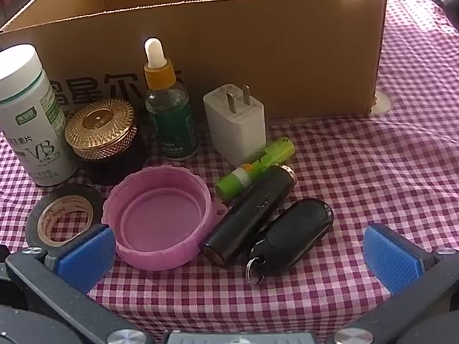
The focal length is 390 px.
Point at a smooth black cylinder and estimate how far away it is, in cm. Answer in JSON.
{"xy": [252, 217], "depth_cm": 21.8}
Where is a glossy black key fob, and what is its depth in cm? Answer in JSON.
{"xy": [296, 235], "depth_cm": 21.2}
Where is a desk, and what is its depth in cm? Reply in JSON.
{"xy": [426, 165], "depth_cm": 25.4}
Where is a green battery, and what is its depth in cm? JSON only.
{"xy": [257, 169], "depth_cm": 25.2}
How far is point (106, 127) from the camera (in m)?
0.253
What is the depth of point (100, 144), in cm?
24.3
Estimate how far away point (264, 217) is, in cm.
22.2
